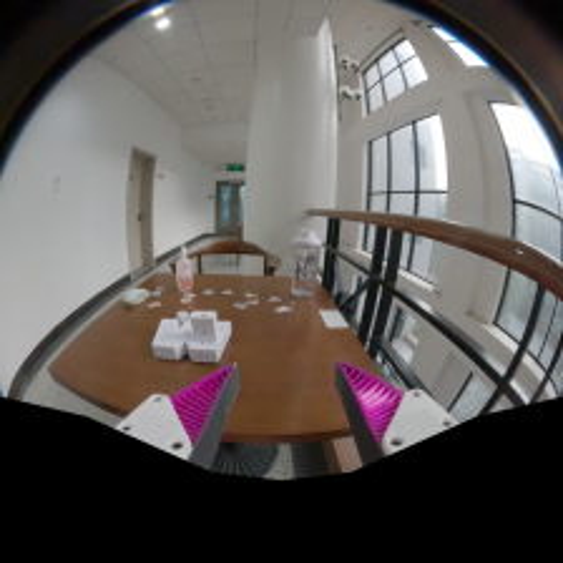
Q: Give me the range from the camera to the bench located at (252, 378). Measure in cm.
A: 34
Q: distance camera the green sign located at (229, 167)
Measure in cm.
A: 633
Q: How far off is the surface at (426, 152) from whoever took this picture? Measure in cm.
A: 324
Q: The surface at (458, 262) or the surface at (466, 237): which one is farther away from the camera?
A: surface at (458, 262)
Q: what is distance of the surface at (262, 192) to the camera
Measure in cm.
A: 164
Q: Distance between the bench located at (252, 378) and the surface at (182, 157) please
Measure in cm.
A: 549
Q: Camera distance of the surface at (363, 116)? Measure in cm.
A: 447
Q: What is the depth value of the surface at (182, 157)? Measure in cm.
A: 423
